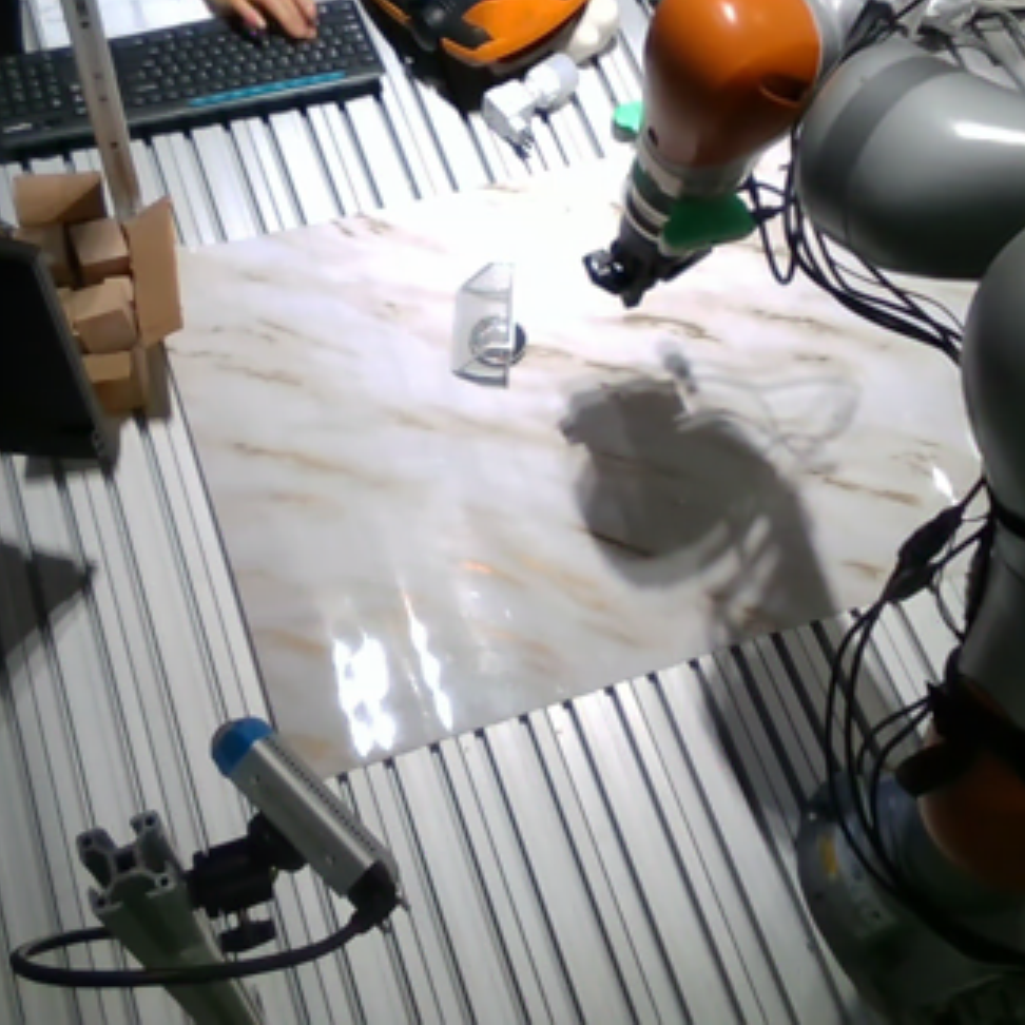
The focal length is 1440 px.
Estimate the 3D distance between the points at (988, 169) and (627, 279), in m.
0.529
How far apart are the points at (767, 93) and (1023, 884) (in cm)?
57.2
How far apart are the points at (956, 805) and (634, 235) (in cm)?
56.2
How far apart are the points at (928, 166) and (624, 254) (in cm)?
45.8
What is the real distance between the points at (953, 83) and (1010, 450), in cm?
24.4
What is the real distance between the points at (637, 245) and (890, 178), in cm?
41.3
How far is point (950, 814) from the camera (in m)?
0.961
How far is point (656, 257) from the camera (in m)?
1.275
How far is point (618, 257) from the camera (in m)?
1.304
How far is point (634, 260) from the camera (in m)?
1.315
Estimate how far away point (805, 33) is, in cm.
102.6
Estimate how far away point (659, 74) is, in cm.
105.6
